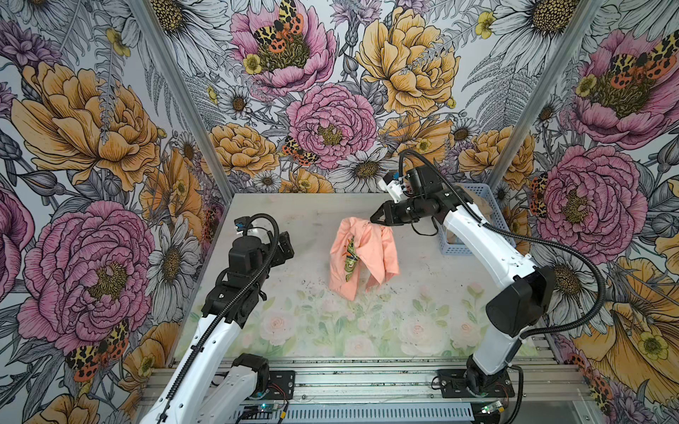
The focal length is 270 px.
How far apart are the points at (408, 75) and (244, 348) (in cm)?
100.9
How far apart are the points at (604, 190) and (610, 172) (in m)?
0.047
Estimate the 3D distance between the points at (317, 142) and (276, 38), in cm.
36.4
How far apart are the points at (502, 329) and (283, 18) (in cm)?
94.9
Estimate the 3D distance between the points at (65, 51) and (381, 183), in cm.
73.5
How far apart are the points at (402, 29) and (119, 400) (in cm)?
124.8
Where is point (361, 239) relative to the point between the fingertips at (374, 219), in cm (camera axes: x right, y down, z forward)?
-4.1, 5.3, -5.4
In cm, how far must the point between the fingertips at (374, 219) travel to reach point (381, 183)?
11.3
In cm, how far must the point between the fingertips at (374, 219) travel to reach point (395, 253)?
12.1
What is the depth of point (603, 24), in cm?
70.3
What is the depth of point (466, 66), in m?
0.864
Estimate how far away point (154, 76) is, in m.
0.792
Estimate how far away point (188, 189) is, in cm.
95.8
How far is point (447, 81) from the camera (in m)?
0.896
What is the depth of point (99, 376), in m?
0.614
